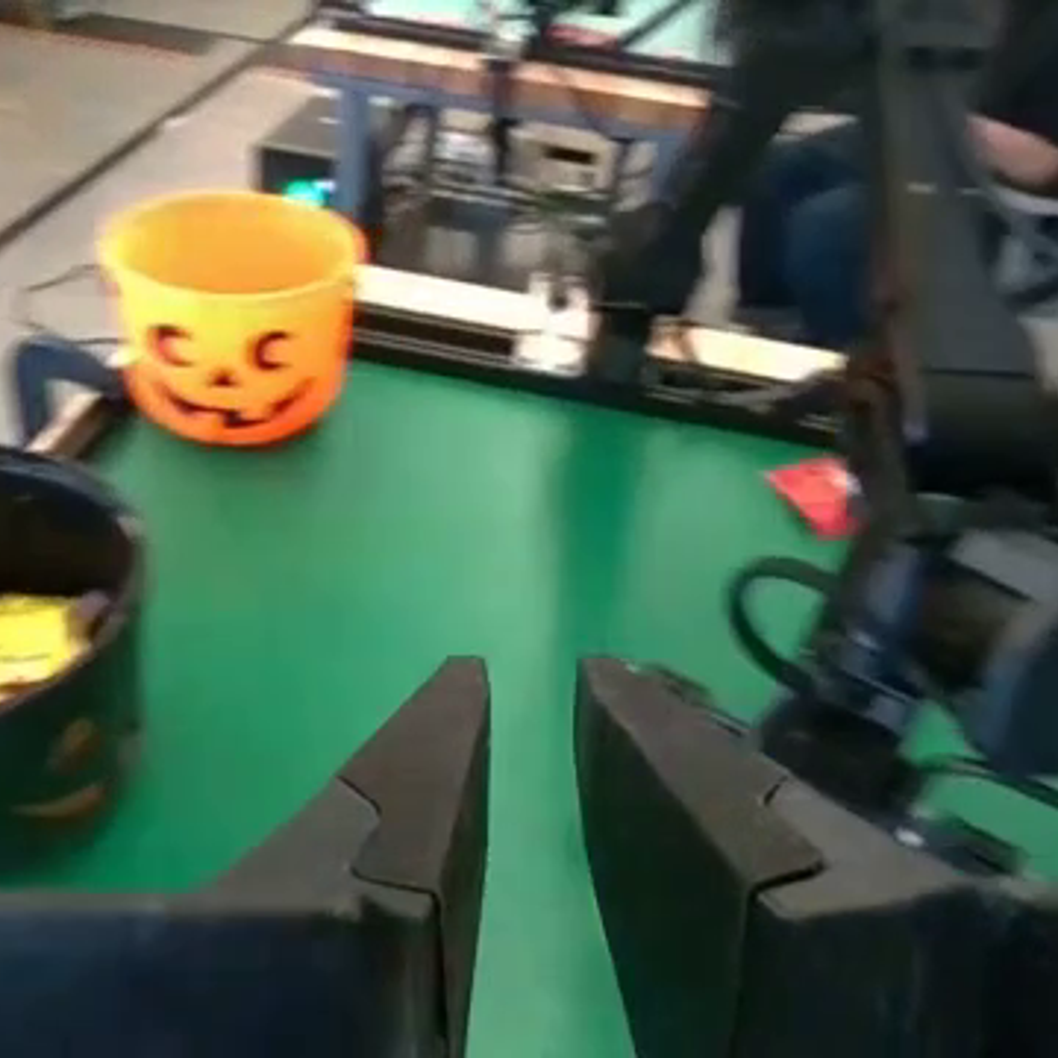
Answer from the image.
Is the bucket at [227, 263] closer to the image's right edge than to its left edge?
No.

In a horizontally flipped print of this photo, which half, right or left, should you tell a friend to check for the red packet at [815, 483]?
Left.

